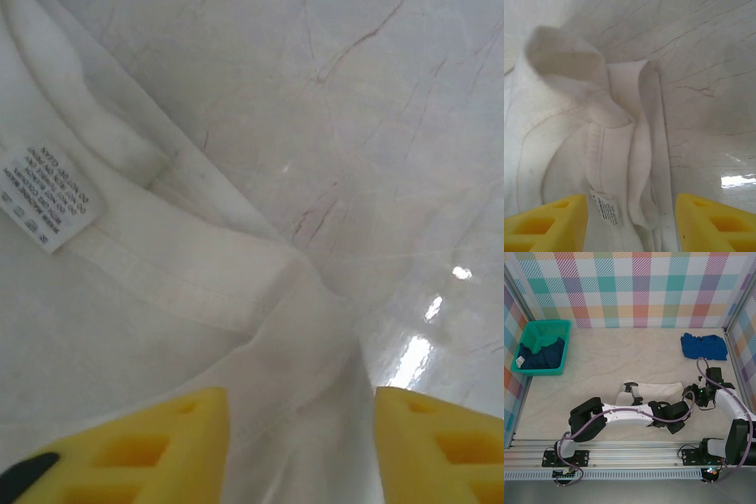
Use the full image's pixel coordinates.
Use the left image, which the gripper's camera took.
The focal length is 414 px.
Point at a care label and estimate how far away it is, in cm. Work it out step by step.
Location: (41, 194)
Opposite edges: (4, 154), (81, 230)
Size in the image = sqrt((81 - 4)^2 + (230 - 154)^2) = 108 px
Actual size ≈ 3.7 cm
Distance from the camera = focal length * actual size / size in the image = 414 * 3.7 / 108 = 14.2 cm
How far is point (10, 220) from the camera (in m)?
0.138
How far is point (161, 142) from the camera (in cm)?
14.4
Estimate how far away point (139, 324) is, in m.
0.134
